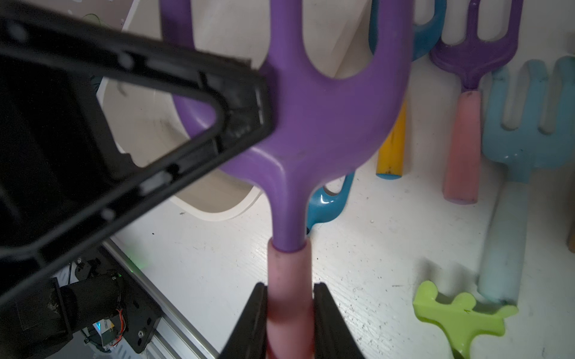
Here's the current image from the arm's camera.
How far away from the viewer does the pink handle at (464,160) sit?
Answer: Around 190 millimeters.
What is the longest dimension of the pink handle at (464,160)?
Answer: Around 103 millimeters.
